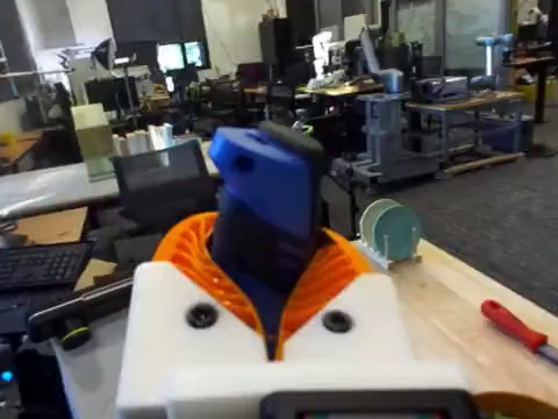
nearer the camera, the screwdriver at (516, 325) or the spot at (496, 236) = The screwdriver at (516, 325).
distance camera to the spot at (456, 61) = 5.58 meters.
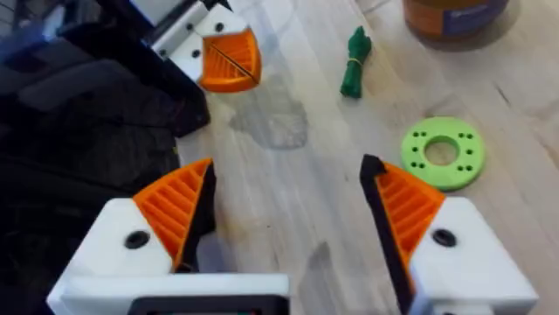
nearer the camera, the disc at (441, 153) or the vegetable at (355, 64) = The disc.
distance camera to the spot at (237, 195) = 0.47 meters.
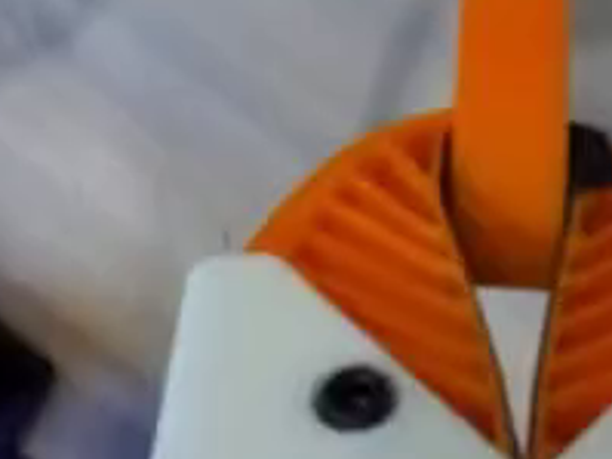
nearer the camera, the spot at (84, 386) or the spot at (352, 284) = The spot at (352, 284).
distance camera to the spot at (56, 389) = 0.41 meters.
